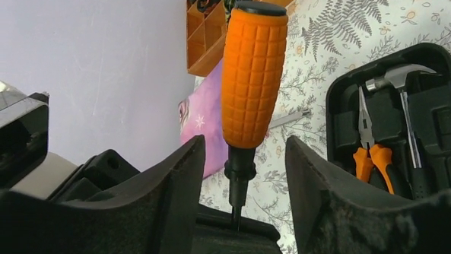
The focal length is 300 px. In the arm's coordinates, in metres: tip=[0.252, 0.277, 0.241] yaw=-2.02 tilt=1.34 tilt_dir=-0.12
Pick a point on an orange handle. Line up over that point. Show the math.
Orange handle: at (254, 52)
Going straight down, the gripper lands at: (244, 143)
Offset right in the image ≈ 0.039 m
Offset up in the image ≈ 0.027 m
Image right, in the arm's axes = (cos(yaw), sin(yaw)) = (cos(-2.02), sin(-2.02)) = (-0.434, -0.901)
Image up, in the arm's axes = (-sin(yaw), cos(yaw)) = (0.901, -0.434)
Move = offset right · image right + offset up · image up = 0.039 · (-0.434, -0.901) + 0.027 · (0.901, -0.434) = (0.007, -0.047) m
Target = tip + move = (0.252, 0.277) + (0.007, -0.047) = (0.259, 0.230) m
Distance to move = √(0.007² + (-0.047)²) = 0.048 m
Already lined up (within 0.02 m)? 0.048 ≥ 0.02, so no
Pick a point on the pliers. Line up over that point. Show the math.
Pliers: at (381, 155)
Going straight down, the gripper lands at: (244, 143)
Offset right in the image ≈ -0.049 m (as if seen from straight overhead; perspective puts the point's pixel right of the landing spot)
Offset up in the image ≈ 0.013 m (as if seen from straight overhead; perspective puts the point's pixel below the landing spot)
Image right, in the arm's axes = (cos(yaw), sin(yaw)) = (cos(-2.02), sin(-2.02)) = (-0.434, -0.901)
Image up, in the arm's axes = (-sin(yaw), cos(yaw)) = (0.901, -0.434)
Move = offset right · image right + offset up · image up = -0.049 · (-0.434, -0.901) + 0.013 · (0.901, -0.434) = (0.033, 0.039) m
Target = tip + move = (0.252, 0.277) + (0.033, 0.039) = (0.285, 0.316) m
Distance to move = √(0.033² + 0.039²) = 0.051 m
Already lined up (within 0.02 m)? 0.051 ≥ 0.02, so no
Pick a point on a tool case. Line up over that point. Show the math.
Tool case: at (449, 99)
Going straight down, the gripper lands at: (244, 143)
Offset right in the image ≈ 0.022 m
Offset up in the image ≈ 0.055 m
Image right, in the arm's axes = (cos(yaw), sin(yaw)) = (cos(-2.02), sin(-2.02)) = (-0.434, -0.901)
Image up, in the arm's axes = (-sin(yaw), cos(yaw)) = (0.901, -0.434)
Move = offset right · image right + offset up · image up = 0.022 · (-0.434, -0.901) + 0.055 · (0.901, -0.434) = (0.040, -0.044) m
Target = tip + move = (0.252, 0.277) + (0.040, -0.044) = (0.292, 0.233) m
Distance to move = √(0.040² + (-0.044)²) = 0.059 m
Already lined up (within 0.02 m)? 0.059 ≥ 0.02, so no
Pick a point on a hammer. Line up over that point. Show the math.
Hammer: at (394, 77)
Going straight down, the gripper lands at: (244, 143)
Offset right in the image ≈ -0.024 m (as if seen from straight overhead; perspective puts the point's pixel right of the landing spot)
Offset up in the image ≈ 0.092 m
Image right, in the arm's axes = (cos(yaw), sin(yaw)) = (cos(-2.02), sin(-2.02)) = (-0.434, -0.901)
Image up, in the arm's axes = (-sin(yaw), cos(yaw)) = (0.901, -0.434)
Move = offset right · image right + offset up · image up = -0.024 · (-0.434, -0.901) + 0.092 · (0.901, -0.434) = (0.093, -0.018) m
Target = tip + move = (0.252, 0.277) + (0.093, -0.018) = (0.345, 0.259) m
Distance to move = √(0.093² + (-0.018)²) = 0.095 m
Already lined up (within 0.02 m)? 0.095 ≥ 0.02, so no
